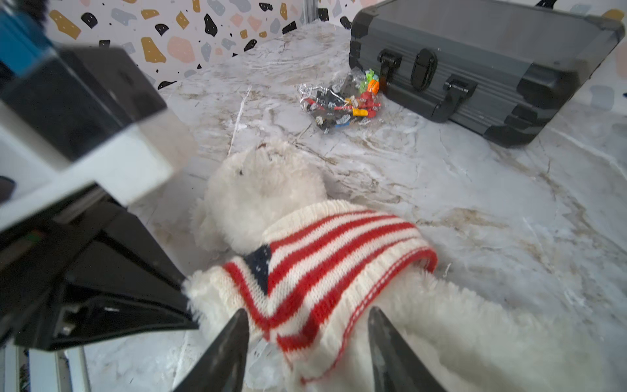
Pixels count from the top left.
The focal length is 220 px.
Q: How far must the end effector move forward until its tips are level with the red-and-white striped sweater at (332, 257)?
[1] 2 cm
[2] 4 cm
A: [2] 4 cm
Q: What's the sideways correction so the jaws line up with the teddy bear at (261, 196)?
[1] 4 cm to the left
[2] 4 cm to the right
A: [1] 4 cm to the left
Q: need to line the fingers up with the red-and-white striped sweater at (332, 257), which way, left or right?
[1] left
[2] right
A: [2] right
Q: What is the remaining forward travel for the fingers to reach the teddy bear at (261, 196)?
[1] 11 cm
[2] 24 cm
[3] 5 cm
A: [1] 11 cm
